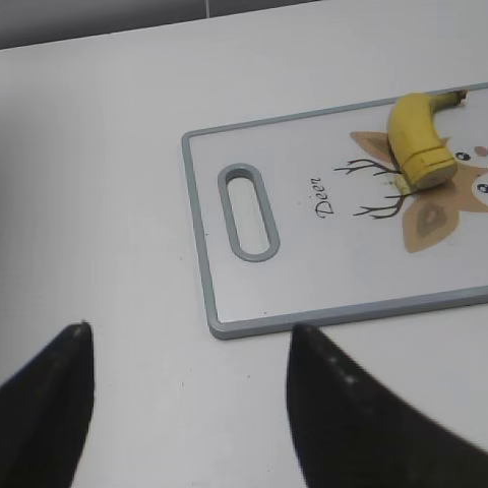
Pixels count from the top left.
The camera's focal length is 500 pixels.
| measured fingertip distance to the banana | 35.3 cm |
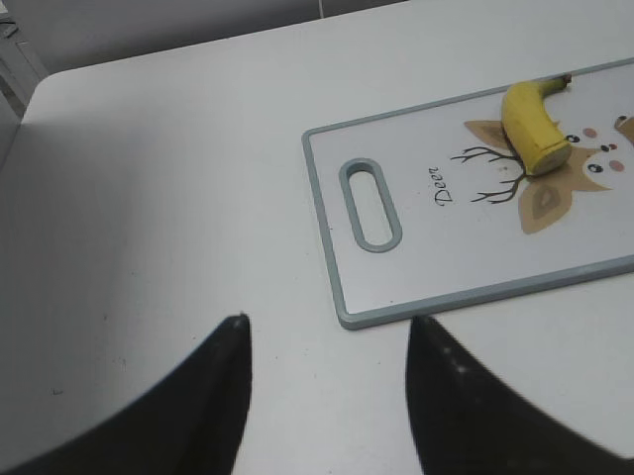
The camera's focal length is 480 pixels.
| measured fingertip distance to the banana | 34.5 cm |
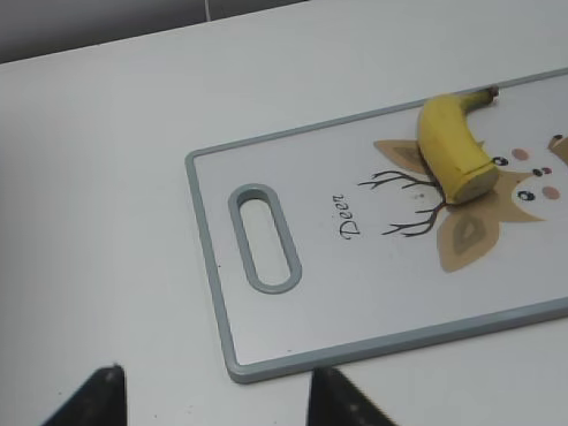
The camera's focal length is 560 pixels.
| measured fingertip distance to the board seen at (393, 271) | 30.1 cm |
